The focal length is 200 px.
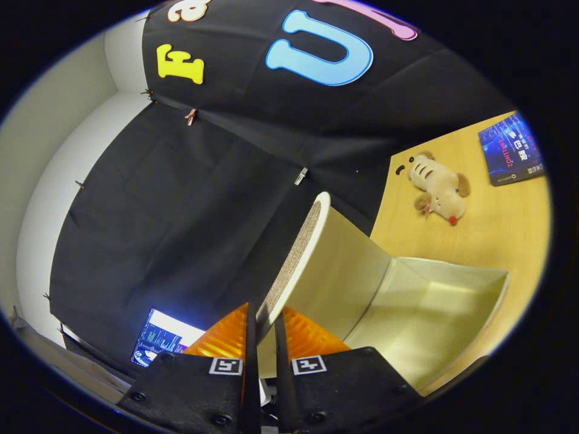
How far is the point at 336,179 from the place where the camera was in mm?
1052

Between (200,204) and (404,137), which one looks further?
(200,204)

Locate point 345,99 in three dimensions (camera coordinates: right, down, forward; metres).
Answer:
(0.228, -0.508, 0.604)

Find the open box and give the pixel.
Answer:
(436,301)

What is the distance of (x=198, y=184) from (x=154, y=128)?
0.599 m

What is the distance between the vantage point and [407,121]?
1.825 feet

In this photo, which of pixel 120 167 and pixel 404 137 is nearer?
pixel 404 137

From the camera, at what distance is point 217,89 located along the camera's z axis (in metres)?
0.754

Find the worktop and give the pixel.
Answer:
(503,234)

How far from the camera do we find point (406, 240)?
0.475 m

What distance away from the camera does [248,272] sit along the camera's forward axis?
881 millimetres

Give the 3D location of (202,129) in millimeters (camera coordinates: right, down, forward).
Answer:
(-494, -609, 988)

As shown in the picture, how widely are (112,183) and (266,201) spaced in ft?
3.004

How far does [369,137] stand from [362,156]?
5.56 inches

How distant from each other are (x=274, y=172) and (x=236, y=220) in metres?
0.360

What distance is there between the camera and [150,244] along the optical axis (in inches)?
30.57

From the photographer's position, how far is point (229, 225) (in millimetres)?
909

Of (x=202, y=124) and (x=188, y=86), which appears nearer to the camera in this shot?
(x=188, y=86)

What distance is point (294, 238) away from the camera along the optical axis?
3.214 ft
